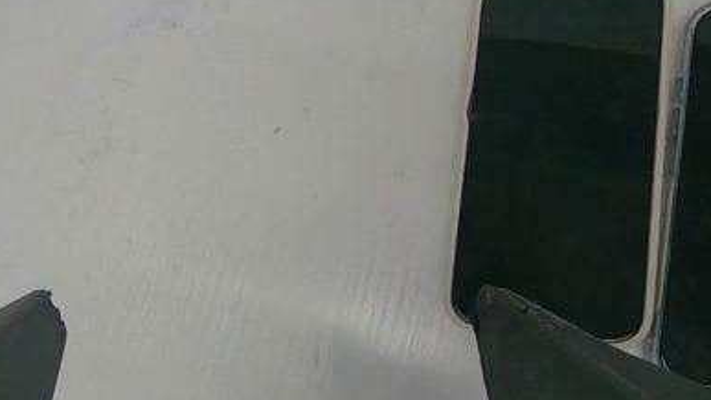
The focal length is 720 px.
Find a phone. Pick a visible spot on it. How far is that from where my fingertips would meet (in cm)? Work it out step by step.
Where the fingertips would meet: at (269, 307), depth ≈ 14.9 cm
Phone: at (557, 184), depth ≈ 27.9 cm
Ahead = object depth - fingertip depth = 27.9 - 14.9 = 13.0 cm
Right of the fingertips ≈ 11.1 cm
Down from the fingertips ≈ -3.3 cm
Total distance = sqrt(ahead^2 + right^2 + down^2) = sqrt(13.0^2 + 11.1^2 + (-3.3)^2) = 17.4 cm
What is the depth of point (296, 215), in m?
0.313
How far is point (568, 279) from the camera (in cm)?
27.2
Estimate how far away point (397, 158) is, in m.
0.305
